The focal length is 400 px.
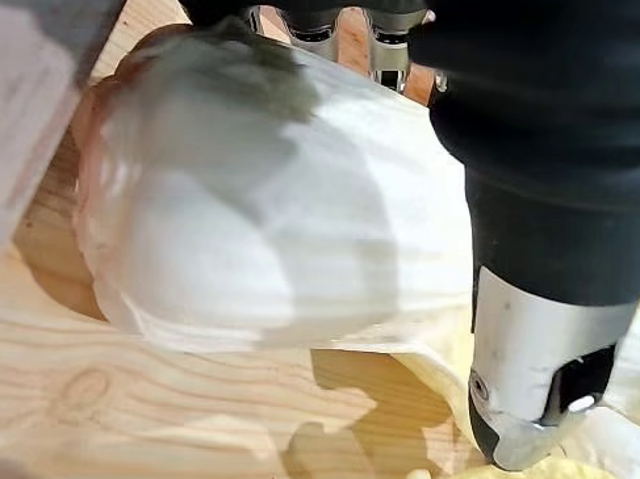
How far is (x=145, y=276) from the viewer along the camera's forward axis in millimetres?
92

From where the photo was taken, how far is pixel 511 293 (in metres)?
0.073

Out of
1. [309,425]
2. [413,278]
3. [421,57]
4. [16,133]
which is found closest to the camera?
[421,57]

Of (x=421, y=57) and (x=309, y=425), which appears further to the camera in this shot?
(x=309, y=425)

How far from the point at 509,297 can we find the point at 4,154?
0.103 meters

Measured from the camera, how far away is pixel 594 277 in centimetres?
6.4

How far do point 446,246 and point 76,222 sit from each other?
9.7 centimetres

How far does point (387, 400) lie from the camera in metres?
0.186

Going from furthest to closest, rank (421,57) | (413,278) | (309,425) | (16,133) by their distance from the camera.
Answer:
(309,425) > (413,278) > (16,133) > (421,57)

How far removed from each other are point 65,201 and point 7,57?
1.95 inches

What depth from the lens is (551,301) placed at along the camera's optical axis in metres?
0.070

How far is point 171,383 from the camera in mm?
137

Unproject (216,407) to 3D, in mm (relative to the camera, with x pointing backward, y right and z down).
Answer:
(-144, -35, 58)

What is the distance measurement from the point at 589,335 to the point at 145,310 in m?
0.094

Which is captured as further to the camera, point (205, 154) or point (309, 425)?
point (309, 425)

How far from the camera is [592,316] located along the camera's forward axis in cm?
6.9

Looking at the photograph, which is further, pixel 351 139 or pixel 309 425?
pixel 309 425

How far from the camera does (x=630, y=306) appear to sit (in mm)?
69

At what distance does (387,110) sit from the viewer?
0.109m

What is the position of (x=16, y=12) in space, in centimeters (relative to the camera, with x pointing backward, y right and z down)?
(-8.8, -6.3, -4.7)

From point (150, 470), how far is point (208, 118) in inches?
4.29

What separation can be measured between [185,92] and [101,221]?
3.5 centimetres

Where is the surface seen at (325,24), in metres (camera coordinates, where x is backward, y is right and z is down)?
(-0.120, 0.002, -0.066)
